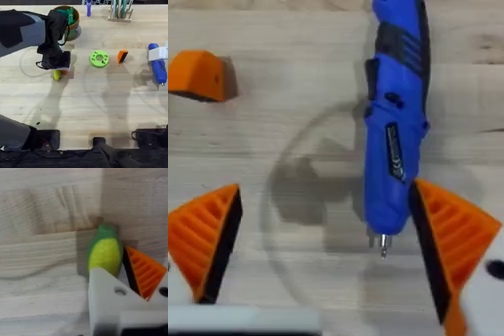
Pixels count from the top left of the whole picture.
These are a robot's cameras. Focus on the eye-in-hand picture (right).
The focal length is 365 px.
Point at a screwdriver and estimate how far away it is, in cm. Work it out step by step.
Position in the image: (394, 119)
Edges: (365, 124), (427, 126)
Span in pixels = sqrt((427 - 365)**2 + (126 - 124)**2) = 62 px
True span ~ 5.3 cm
Depth = focal length * true span / span in pixels = 365 * 5.3 / 62 = 31.2 cm
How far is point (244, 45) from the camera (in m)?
0.34
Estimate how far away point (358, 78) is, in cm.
33.9
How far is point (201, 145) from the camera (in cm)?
35.4
